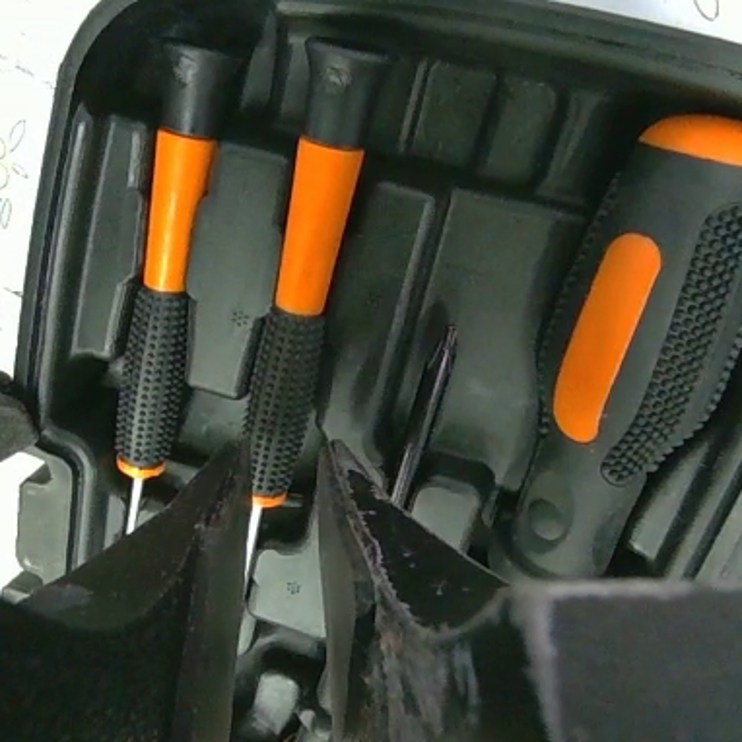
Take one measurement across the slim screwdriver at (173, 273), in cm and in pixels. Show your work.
Physical size ≈ 9.3 cm
Edges: (148, 479), (202, 49)
Size in the image = √((202 − 148)² + (479 − 49)²) = 433 px
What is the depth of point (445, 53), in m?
0.131
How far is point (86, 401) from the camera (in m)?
0.174
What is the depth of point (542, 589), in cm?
3.4
